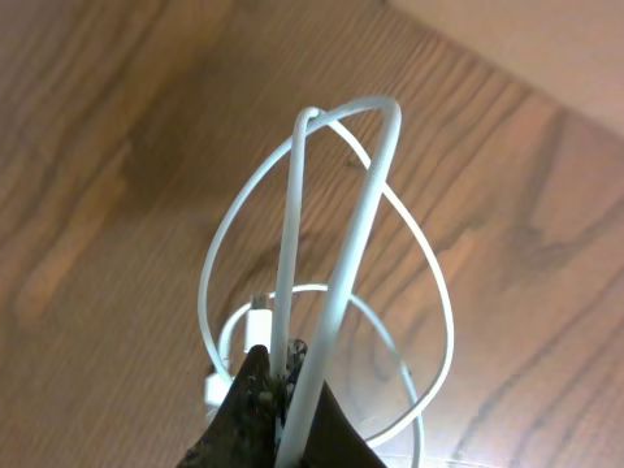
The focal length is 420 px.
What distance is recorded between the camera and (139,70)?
0.798 ft

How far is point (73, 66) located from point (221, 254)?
0.147m

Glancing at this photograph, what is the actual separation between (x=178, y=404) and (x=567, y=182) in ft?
0.826

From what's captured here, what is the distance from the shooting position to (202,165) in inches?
9.41

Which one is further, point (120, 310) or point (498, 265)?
point (498, 265)

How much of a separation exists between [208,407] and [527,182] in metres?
0.219

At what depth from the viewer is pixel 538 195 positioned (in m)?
0.254

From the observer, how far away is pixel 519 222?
0.824 ft

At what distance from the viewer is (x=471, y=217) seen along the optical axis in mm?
249

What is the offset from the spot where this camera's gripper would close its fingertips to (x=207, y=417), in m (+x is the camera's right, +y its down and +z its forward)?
(-0.046, 0.065, 0.129)

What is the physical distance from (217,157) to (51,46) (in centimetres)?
12.7

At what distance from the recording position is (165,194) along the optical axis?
235 millimetres

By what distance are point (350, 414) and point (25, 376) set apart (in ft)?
0.591

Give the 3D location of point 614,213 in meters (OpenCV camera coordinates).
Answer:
(0.170, -0.011, 0.256)

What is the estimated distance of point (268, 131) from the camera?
245 millimetres

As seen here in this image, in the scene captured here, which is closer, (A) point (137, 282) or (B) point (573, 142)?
(A) point (137, 282)

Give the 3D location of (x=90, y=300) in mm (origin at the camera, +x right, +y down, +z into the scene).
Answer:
(-125, 38, 225)

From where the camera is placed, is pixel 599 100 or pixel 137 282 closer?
pixel 137 282

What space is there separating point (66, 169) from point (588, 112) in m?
0.305

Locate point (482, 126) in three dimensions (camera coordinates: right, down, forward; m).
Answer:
(0.098, -0.062, 0.256)

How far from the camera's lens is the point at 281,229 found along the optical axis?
0.239 m

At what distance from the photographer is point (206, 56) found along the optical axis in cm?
24.7

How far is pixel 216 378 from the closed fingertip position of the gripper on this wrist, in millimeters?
145

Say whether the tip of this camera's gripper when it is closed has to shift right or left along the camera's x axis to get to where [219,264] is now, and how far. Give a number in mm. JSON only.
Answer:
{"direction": "left", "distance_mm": 42}

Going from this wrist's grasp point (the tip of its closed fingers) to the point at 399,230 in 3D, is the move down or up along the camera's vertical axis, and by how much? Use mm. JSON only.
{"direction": "up", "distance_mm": 36}
